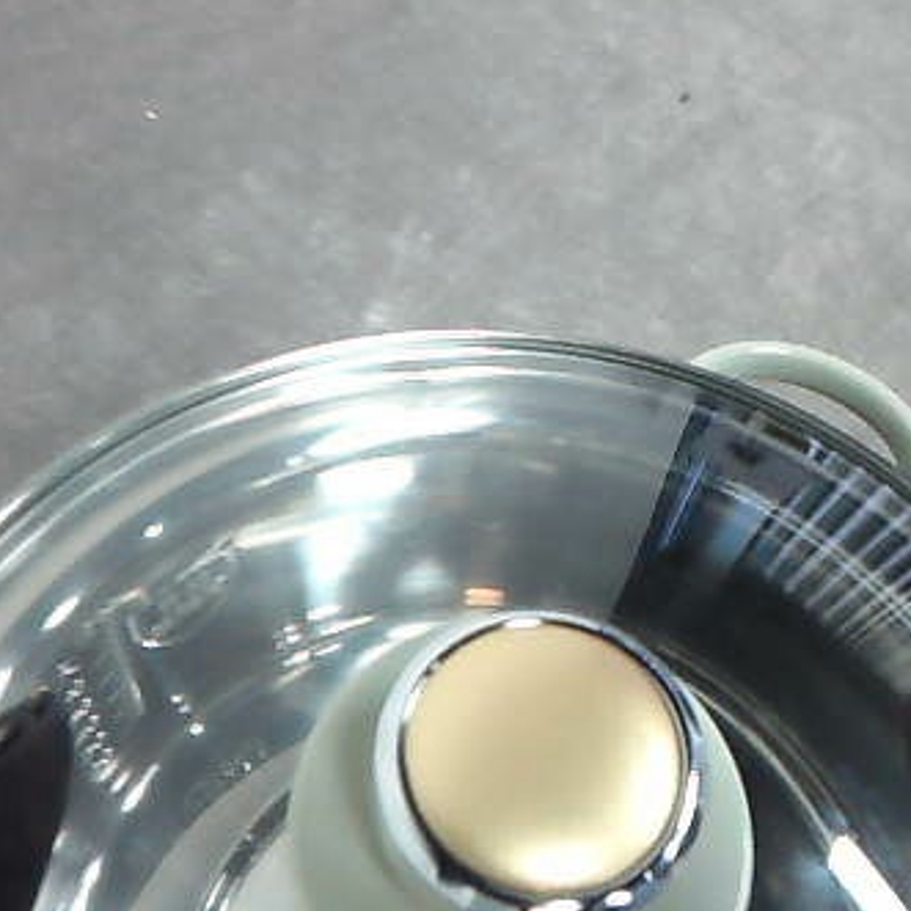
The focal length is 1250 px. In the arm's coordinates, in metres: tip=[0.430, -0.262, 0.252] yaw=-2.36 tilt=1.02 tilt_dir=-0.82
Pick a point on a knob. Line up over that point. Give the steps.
Knob: pixel (535, 799)
Spot straight below the gripper: (477, 859)
Offset right in the picture ≈ 0.008 m
Offset up in the picture ≈ 0.008 m
Picture right, in the arm's axes = (cos(yaw), sin(yaw)) = (cos(-2.36), sin(-2.36)) = (-0.710, -0.704)
Picture up, in the arm's axes = (-sin(yaw), cos(yaw)) = (0.704, -0.710)
Move = offset right × picture right + offset up × picture up = 0.008 × (-0.710, -0.704) + 0.008 × (0.704, -0.710) = (0.000, -0.011) m
New position = tip + move = (0.430, -0.262) + (0.000, -0.011) = (0.430, -0.273) m
Distance to move = √(0.000² + (-0.011)²) = 0.011 m
Lined up before moving (within 0.02 m)? 0.011 < 0.02, so yes
